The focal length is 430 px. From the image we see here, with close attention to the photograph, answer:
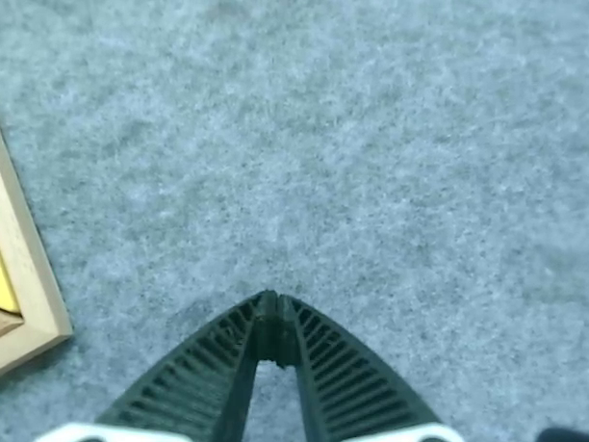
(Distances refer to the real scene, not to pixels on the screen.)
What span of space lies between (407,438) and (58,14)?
0.636ft

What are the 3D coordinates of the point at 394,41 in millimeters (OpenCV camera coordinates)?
(35, -63, 153)

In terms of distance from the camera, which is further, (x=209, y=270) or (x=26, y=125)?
(x=26, y=125)

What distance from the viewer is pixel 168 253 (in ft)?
0.49

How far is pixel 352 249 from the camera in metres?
0.14

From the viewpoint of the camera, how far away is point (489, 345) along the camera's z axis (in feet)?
0.42

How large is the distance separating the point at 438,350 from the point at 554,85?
0.09 m

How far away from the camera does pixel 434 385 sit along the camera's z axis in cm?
12.9

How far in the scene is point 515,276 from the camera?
0.434 feet

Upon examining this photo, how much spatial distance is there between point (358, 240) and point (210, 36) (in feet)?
0.31

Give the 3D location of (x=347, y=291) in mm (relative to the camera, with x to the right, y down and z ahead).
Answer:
(17, 23, 139)

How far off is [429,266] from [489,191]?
0.03 metres

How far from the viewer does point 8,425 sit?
0.477 ft

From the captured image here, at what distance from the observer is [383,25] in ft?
0.51

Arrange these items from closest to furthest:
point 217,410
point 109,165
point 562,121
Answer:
point 217,410, point 562,121, point 109,165

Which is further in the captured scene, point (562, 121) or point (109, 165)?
point (109, 165)

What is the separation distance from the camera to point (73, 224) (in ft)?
0.51

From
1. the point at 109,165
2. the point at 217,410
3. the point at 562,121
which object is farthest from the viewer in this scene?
the point at 109,165

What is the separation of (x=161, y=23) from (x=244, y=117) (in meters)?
0.05

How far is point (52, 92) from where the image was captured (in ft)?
0.55

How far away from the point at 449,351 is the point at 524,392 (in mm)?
23

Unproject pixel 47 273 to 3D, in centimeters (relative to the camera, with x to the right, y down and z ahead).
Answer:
(-8.5, 1.8, 15.1)
